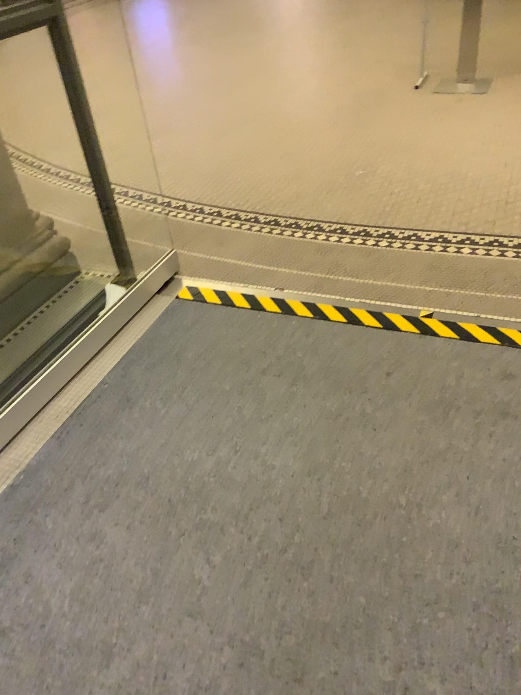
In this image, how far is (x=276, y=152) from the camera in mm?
3979

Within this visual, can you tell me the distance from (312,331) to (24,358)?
120 centimetres

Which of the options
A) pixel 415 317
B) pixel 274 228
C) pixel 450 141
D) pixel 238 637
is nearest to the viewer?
pixel 238 637

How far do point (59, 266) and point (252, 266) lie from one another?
0.93 m

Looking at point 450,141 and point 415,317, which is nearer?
point 415,317

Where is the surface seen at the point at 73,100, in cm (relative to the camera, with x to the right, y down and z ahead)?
(-76, -98, 235)

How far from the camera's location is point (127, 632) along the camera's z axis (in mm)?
1400

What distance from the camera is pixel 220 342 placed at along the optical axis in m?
2.31

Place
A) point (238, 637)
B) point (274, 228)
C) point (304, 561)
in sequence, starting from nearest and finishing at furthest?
1. point (238, 637)
2. point (304, 561)
3. point (274, 228)

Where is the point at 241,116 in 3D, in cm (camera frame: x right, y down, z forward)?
(-15, -187, 482)

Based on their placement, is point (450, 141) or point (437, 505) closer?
point (437, 505)

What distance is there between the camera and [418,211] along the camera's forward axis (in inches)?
119

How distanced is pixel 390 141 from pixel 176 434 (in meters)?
2.85

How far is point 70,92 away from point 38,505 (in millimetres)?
1633

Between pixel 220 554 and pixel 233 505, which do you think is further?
pixel 233 505

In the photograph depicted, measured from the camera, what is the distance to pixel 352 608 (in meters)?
1.39

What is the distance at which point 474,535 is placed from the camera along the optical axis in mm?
1506

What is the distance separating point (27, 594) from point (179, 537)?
416 millimetres

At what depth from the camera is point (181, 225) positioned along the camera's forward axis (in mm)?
3195

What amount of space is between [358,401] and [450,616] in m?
0.76

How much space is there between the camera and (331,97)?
4965 mm

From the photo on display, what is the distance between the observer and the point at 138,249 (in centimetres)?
300

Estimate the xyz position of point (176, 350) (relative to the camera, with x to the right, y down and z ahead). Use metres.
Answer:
(-0.33, 0.04, 2.30)
